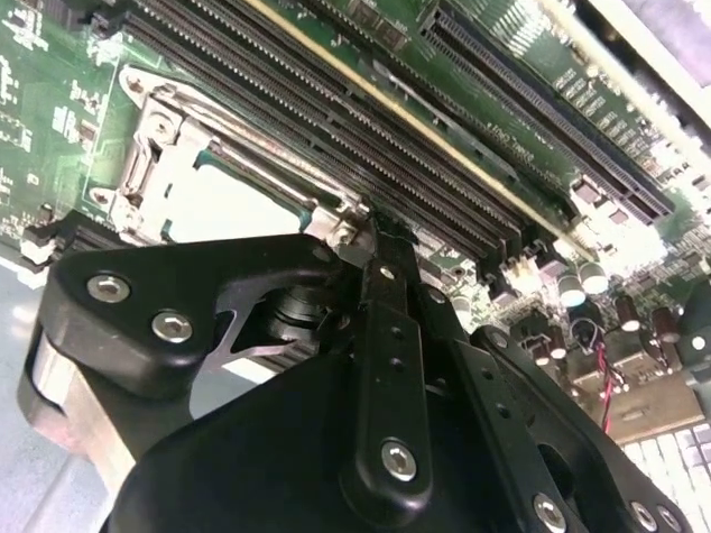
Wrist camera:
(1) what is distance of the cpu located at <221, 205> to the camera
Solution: 15.4cm.
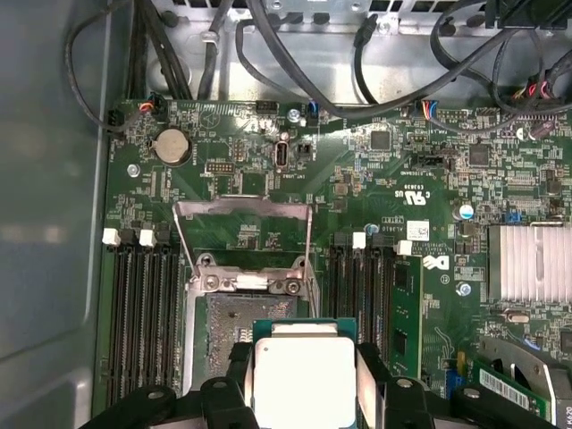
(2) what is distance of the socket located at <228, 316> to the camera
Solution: 20.1cm.
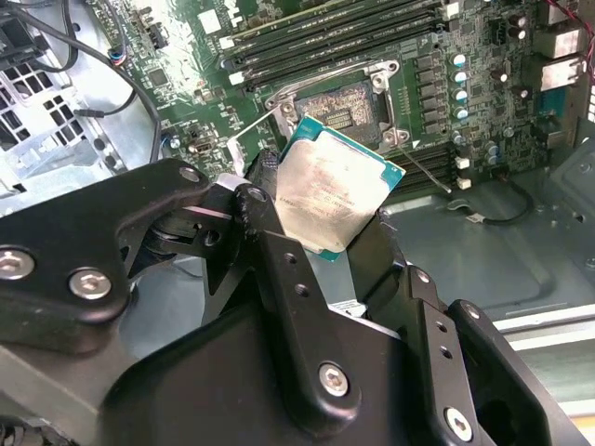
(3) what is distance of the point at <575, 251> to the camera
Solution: 23.6cm.
